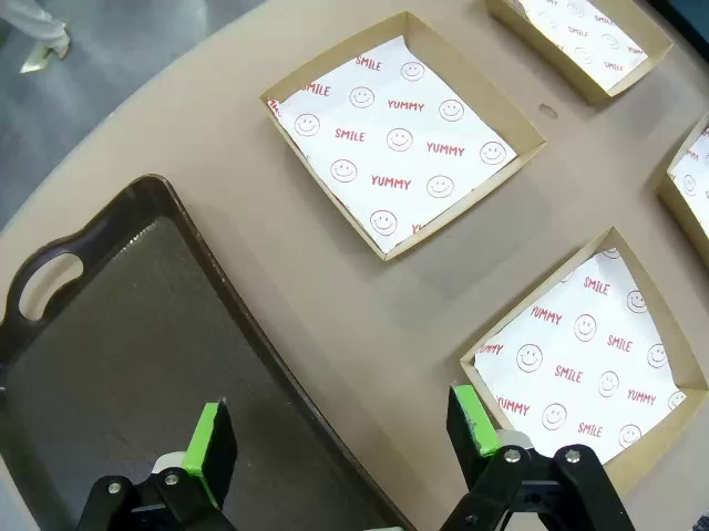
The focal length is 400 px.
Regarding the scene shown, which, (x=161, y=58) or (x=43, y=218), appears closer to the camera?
(x=43, y=218)

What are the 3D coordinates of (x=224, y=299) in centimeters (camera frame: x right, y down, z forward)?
(-8.0, 1.7, 25.3)

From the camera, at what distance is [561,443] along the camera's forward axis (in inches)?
8.79

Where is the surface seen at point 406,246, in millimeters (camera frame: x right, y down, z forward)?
(35, -16, 240)

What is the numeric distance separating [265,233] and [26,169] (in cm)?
192.1

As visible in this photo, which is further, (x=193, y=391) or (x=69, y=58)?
(x=69, y=58)

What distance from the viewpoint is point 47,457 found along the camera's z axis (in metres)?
0.249

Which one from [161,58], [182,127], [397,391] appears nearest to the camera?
[397,391]

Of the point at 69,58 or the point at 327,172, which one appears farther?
the point at 69,58

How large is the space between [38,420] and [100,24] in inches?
85.77

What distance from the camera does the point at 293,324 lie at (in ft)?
0.830

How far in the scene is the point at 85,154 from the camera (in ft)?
0.968

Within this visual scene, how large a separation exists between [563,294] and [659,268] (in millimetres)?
91

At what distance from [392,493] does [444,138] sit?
9.39 inches

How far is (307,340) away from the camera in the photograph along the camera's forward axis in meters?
0.250

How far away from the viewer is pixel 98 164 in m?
0.291

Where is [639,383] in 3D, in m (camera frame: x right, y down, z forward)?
(0.207, 0.078, 0.224)

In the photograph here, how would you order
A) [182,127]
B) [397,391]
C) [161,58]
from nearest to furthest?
1. [397,391]
2. [182,127]
3. [161,58]

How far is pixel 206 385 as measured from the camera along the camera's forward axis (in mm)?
247

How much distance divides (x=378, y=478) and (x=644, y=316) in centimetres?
21.6

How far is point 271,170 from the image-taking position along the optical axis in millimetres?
272

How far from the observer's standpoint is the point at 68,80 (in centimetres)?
148.8

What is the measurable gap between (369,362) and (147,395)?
6.19 inches
